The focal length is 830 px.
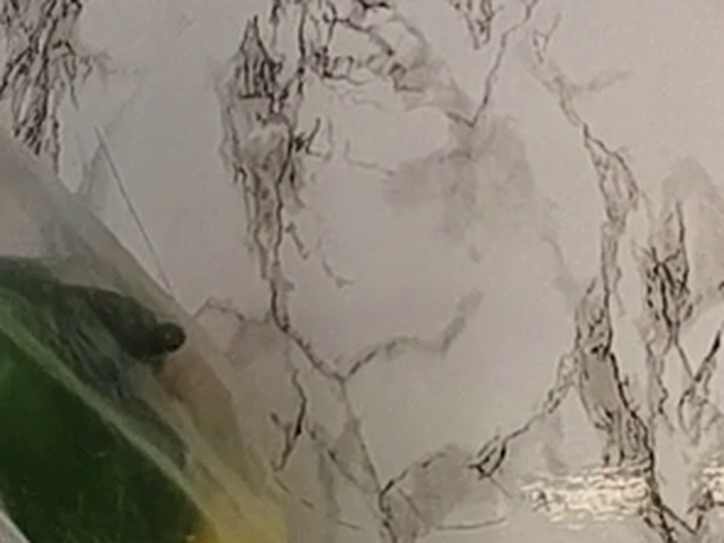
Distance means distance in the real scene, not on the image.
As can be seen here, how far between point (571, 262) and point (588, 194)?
2.4 cm

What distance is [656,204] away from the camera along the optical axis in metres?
0.255

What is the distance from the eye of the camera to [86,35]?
14.69 inches

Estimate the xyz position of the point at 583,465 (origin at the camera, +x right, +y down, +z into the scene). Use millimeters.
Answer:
(69, 58, 242)

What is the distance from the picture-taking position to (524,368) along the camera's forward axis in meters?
0.257

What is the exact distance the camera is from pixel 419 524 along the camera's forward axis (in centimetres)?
25.7

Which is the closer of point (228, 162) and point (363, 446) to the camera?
point (363, 446)

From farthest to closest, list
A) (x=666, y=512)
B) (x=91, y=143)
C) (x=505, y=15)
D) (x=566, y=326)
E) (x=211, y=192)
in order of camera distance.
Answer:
(x=91, y=143) > (x=211, y=192) > (x=505, y=15) > (x=566, y=326) > (x=666, y=512)

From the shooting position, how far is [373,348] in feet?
0.913

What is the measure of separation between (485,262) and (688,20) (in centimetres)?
11.2

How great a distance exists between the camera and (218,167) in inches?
12.66

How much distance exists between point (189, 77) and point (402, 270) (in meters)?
0.133

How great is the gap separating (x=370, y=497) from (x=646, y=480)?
0.295 feet

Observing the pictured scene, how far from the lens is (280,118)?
1.038ft

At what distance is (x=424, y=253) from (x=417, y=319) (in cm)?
2.3

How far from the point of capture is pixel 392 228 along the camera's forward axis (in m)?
0.287

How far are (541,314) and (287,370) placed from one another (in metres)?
0.091

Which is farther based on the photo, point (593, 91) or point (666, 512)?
point (593, 91)

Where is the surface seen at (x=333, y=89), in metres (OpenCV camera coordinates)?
(-0.010, -0.069, 0.310)

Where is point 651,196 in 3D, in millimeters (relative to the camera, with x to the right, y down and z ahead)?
(93, -25, 256)

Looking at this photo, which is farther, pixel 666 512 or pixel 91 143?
pixel 91 143

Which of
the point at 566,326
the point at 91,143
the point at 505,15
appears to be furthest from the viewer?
the point at 91,143

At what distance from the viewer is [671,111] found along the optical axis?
260 millimetres
